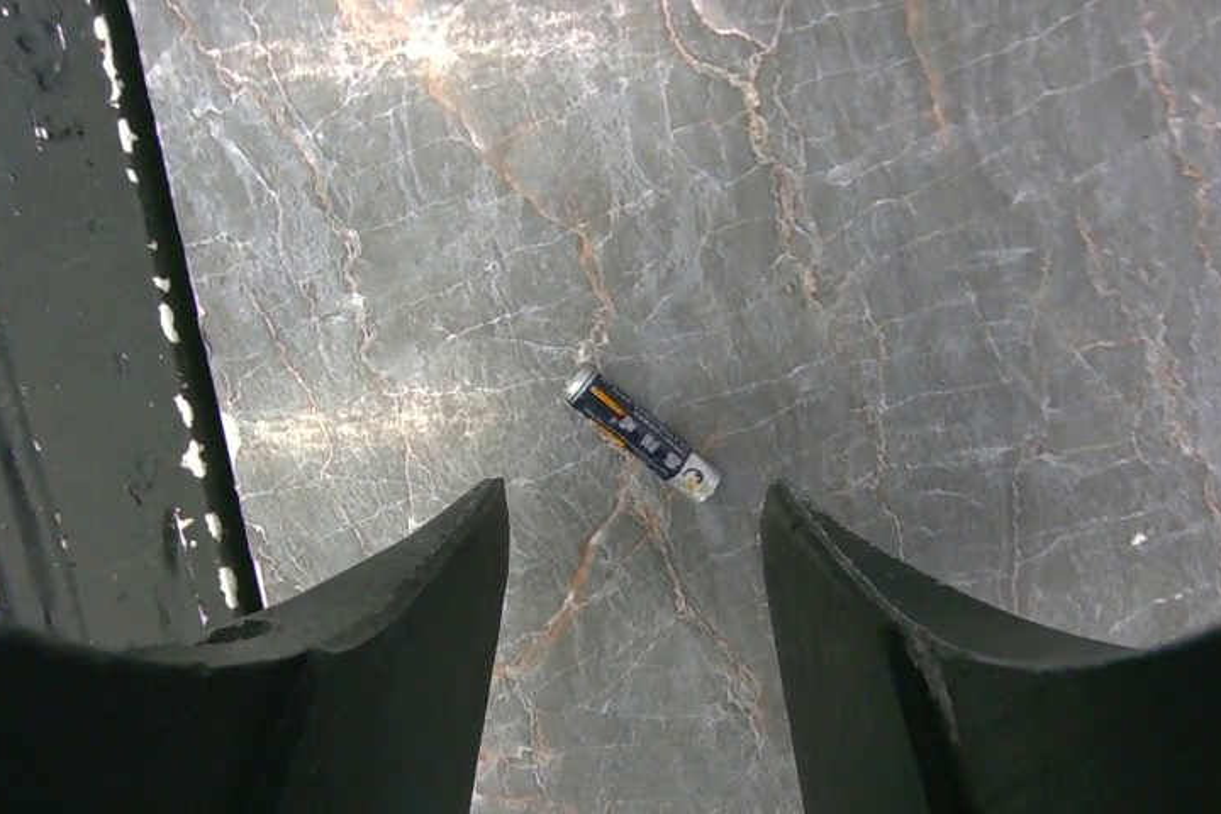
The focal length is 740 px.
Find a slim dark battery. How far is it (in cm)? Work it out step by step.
Position in the image: (599, 399)
Opposite edges: (573, 379), (711, 492)
Size in the image = √((711 − 573)² + (492 − 379)²) = 178 px
Actual size ≈ 4.3 cm
Depth = focal length × actual size / size in the image = 740 × 4.3 / 178 = 17.9 cm
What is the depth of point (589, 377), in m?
0.17
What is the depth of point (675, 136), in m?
0.16
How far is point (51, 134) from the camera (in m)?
0.16
